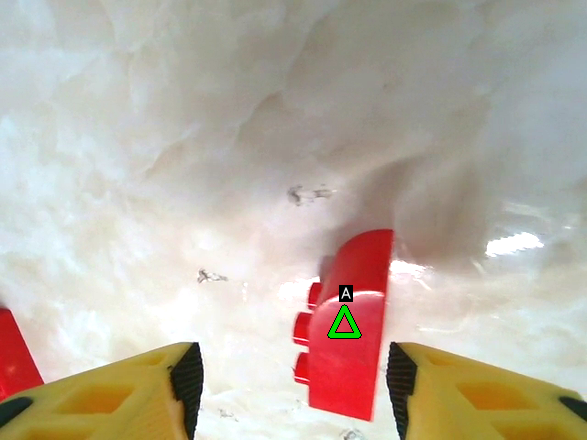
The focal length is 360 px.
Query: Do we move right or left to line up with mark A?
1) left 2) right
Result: 2
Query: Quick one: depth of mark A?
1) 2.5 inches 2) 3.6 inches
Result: 2
